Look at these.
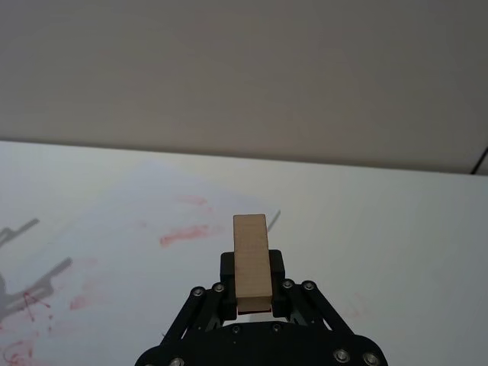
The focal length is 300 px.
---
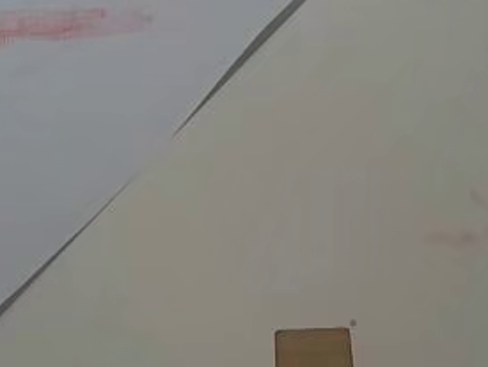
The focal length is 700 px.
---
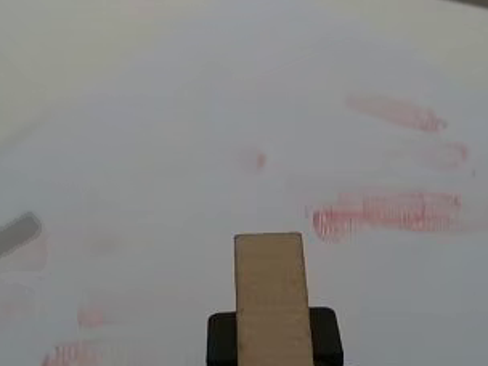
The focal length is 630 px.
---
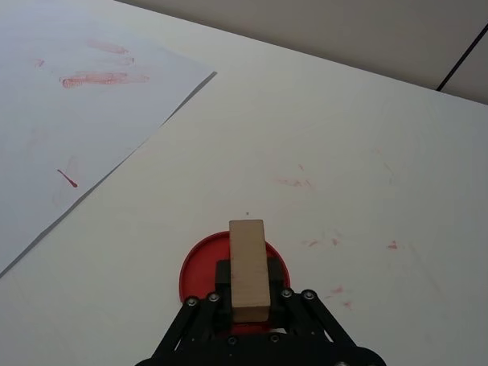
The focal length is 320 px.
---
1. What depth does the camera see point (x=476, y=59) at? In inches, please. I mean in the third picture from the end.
10.8 in
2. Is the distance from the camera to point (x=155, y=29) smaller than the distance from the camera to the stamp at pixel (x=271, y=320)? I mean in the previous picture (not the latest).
no
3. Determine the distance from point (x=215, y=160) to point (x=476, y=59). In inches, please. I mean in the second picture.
4.4 in
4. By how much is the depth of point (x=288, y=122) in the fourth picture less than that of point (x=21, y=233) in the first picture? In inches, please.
2.3 in
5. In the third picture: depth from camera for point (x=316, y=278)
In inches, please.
8.3 in
